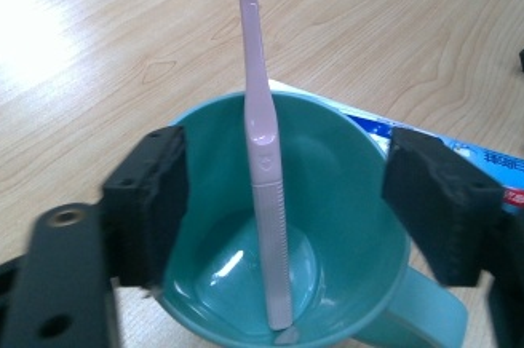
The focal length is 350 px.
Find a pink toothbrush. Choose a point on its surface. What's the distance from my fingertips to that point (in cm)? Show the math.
Where the fingertips would meet: pixel (296, 162), depth: about 11.2 cm
Pink toothbrush: pixel (262, 147), depth: about 12.6 cm
Ahead = object depth - fingertip depth = 12.6 - 11.2 = 1.4 cm
Right of the fingertips: about -1.1 cm
Down from the fingertips: about -0.5 cm
Total distance = sqrt(ahead^2 + right^2 + down^2) = sqrt(1.4^2 + (-1.1)^2 + (-0.5)^2) = 1.8 cm
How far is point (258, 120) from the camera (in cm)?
12.2
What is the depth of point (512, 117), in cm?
26.7
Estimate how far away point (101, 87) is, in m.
0.25
